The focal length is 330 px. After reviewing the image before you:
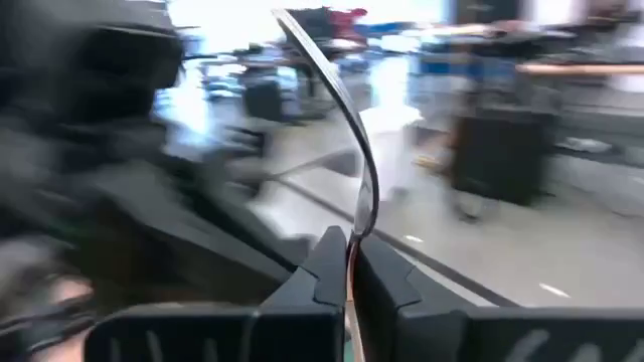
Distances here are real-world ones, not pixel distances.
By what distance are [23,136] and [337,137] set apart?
371.1 cm

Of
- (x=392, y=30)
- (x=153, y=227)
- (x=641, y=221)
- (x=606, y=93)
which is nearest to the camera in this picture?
(x=153, y=227)

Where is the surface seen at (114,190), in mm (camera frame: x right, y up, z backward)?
(-72, -3, -113)

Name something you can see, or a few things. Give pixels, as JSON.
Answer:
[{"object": "gold fork", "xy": [368, 193]}]

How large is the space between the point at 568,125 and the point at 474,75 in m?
1.28

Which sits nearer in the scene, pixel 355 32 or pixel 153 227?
pixel 153 227

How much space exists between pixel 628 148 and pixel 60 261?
2698 mm

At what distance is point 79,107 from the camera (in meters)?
0.13

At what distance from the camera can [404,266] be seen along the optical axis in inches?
2.97

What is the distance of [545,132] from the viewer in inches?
72.95

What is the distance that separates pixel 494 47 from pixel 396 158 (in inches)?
51.45

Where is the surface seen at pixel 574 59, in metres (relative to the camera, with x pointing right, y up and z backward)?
(1.571, 0.753, -1.993)

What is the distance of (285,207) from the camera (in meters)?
2.47

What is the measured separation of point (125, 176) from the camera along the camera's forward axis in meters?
0.12

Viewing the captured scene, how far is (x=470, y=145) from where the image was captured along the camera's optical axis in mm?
2084

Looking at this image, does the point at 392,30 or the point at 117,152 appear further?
the point at 392,30

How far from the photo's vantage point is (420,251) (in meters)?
1.84

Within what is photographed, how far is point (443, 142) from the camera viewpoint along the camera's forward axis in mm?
3236
